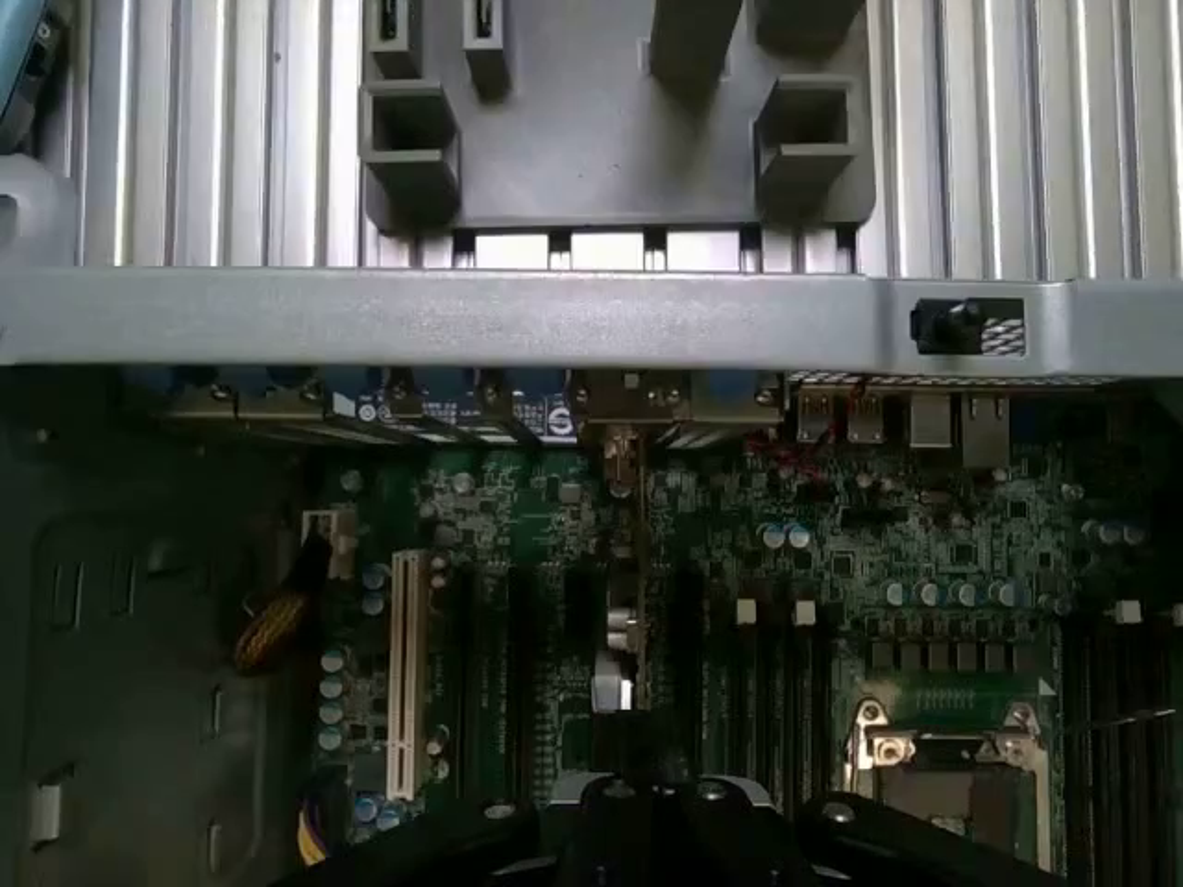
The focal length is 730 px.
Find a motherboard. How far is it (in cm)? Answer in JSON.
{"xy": [847, 614], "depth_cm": 26.8}
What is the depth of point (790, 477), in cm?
27.2
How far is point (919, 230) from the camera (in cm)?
30.3
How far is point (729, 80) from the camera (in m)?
0.30
